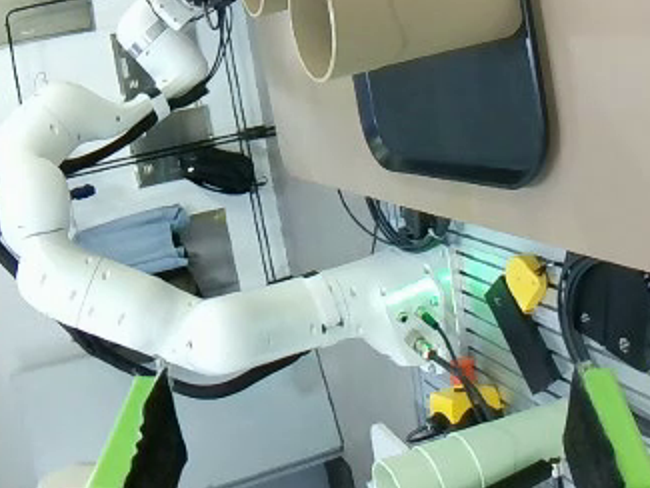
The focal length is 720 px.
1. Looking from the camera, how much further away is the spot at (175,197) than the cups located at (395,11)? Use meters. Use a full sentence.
The depth offset of the spot at (175,197) relative to the cups located at (395,11) is 3.96 m.
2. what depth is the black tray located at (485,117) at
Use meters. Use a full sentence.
The distance between the camera and the black tray located at (485,117) comes out to 0.59 m.
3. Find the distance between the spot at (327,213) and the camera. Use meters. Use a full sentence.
From the lens, the spot at (327,213) is about 3.78 m away.
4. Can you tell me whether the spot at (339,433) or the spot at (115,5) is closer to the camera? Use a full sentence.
Of the spot at (339,433) and the spot at (115,5), nearest the camera position is the spot at (115,5).
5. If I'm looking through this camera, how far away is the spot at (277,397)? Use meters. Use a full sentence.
Along the camera's viewing axis, the spot at (277,397) is 4.76 m out.
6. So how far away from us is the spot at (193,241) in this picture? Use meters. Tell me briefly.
The scene depth at the spot at (193,241) is 4.48 m.
